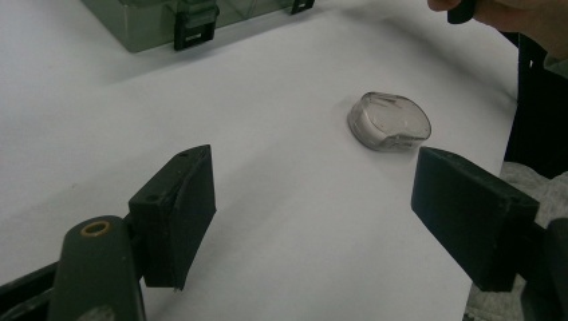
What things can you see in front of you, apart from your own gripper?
A small clear case, a green box, a table and a person's hand.
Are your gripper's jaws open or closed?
The jaws are open, with a wide gap between them.
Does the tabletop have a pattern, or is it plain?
The tabletop is plain white, with only soft shadows on it.
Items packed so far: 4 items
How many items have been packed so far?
4 items
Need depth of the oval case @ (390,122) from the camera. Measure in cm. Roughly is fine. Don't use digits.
twenty centimetres
